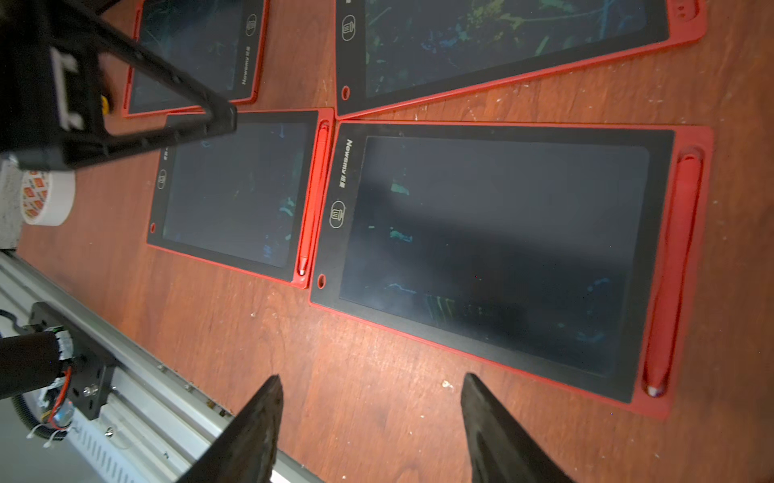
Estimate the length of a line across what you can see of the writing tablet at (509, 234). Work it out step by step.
Physical size ≈ 14.1 cm
Opposite edges: (490, 360), (527, 125)
Size in the image = √((527 − 490)² + (360 − 125)²) = 238 px
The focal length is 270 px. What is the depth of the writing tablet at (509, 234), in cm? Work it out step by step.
Distance from the camera = focal length × physical size / size in the image = 270 × 14.1 / 238 = 16.0 cm
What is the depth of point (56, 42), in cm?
11.4
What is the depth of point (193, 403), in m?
0.26
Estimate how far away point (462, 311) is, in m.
0.18
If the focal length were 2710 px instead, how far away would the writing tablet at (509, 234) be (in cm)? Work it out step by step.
Distance from the camera = focal length × physical size / size in the image = 2710 × 14.1 / 238 = 160.6 cm
